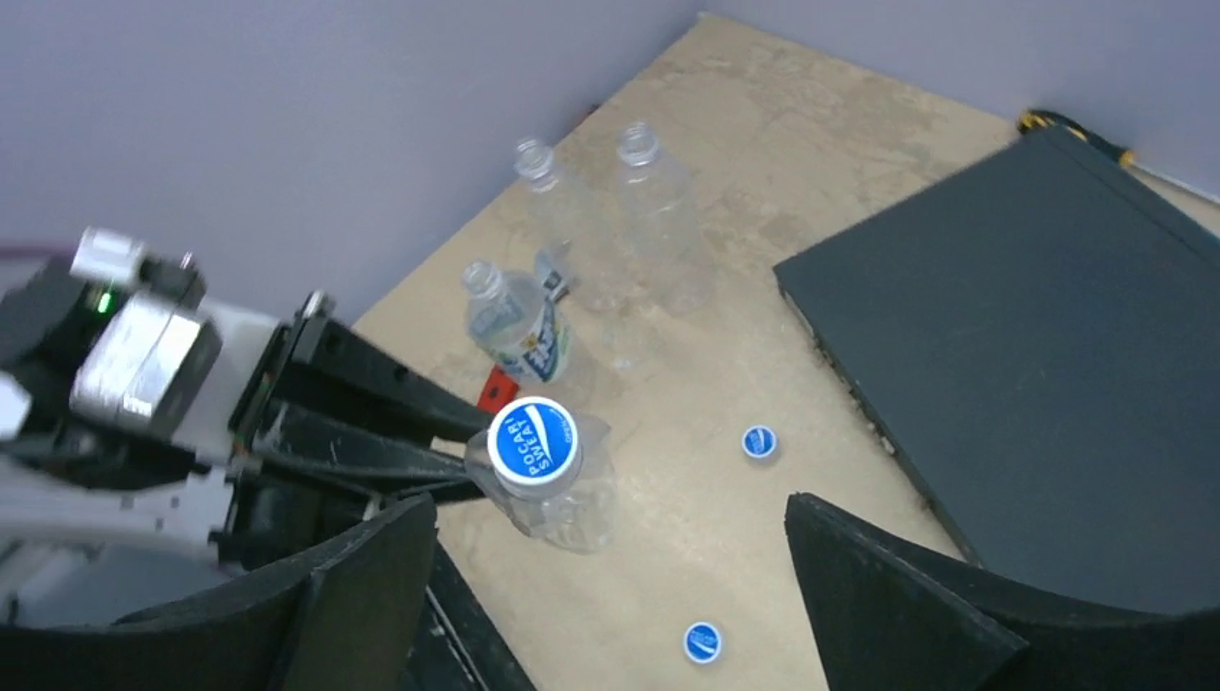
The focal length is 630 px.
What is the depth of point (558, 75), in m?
0.813
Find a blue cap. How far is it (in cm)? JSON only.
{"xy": [531, 435], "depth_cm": 20.2}
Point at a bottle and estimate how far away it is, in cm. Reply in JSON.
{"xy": [653, 176], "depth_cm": 50.7}
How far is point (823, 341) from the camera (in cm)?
53.7
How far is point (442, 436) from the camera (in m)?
0.310
